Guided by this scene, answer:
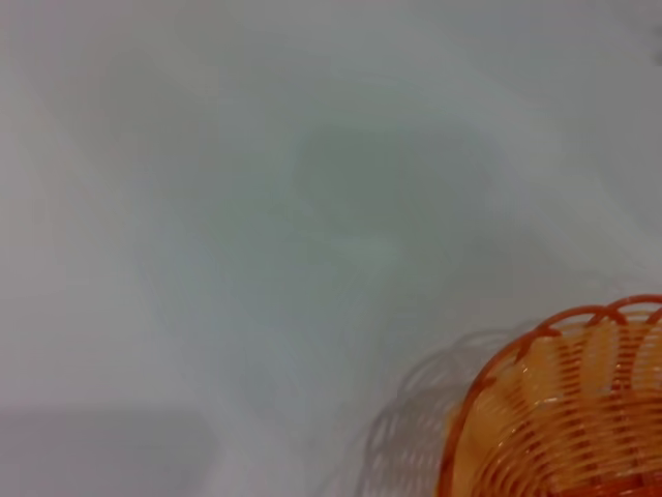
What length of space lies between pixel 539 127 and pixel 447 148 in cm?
5.9

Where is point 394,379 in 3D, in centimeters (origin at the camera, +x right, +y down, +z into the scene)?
(2.9, 5.2, 25.7)

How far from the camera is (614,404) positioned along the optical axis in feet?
0.773

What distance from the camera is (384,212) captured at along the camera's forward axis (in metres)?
0.294

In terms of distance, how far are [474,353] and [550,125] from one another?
0.479 ft

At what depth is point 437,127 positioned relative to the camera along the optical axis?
0.326 metres

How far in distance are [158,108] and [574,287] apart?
0.693 ft

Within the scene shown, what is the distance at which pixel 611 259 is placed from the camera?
311mm

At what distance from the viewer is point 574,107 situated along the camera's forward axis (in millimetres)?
355

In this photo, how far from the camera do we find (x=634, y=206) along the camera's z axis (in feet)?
1.083

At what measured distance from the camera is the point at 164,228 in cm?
26.6

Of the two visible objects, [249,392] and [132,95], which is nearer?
[249,392]

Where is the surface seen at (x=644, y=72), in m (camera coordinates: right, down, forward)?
(0.192, -0.107, 0.382)

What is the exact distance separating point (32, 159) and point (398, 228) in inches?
6.34

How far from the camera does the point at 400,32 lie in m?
0.351

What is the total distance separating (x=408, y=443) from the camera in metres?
0.246

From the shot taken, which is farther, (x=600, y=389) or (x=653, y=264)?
(x=653, y=264)

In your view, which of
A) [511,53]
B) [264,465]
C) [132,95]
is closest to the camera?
[264,465]

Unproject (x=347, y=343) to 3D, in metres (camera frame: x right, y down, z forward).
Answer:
(0.009, 0.038, 0.260)

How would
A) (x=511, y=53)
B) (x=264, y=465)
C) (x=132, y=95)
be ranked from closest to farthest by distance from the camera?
(x=264, y=465) < (x=132, y=95) < (x=511, y=53)

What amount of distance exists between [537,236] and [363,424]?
13.1 centimetres

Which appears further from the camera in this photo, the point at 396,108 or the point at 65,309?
the point at 396,108

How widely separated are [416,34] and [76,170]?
19.8cm
